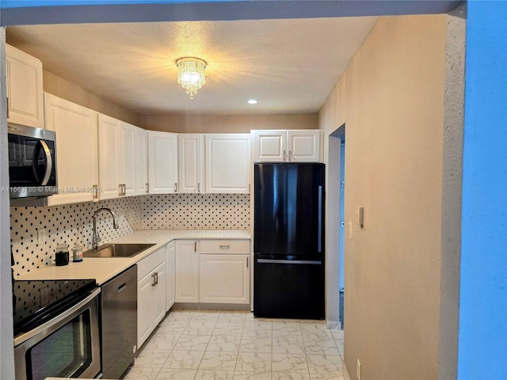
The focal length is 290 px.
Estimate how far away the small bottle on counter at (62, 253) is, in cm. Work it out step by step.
Edge pixels: (61, 243), (61, 266)
True size ≈ 17.7 cm
Apparent size = 266 - 243 = 23 px
Distance = focal length · true size / apparent size = 290 · 17.7 / 23 = 223.2 cm
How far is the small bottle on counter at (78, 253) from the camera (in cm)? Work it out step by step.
Edge pixels: (77, 244), (77, 262)
True size ≈ 14.7 cm
Apparent size = 262 - 244 = 18 px
Distance = focal length · true size / apparent size = 290 · 14.7 / 18 = 236.8 cm
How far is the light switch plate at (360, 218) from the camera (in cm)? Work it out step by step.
Edge pixels: (360, 206), (360, 228)
True size ≈ 13.7 cm
Apparent size = 228 - 206 = 22 px
Distance = focal length · true size / apparent size = 290 · 13.7 / 22 = 180.6 cm
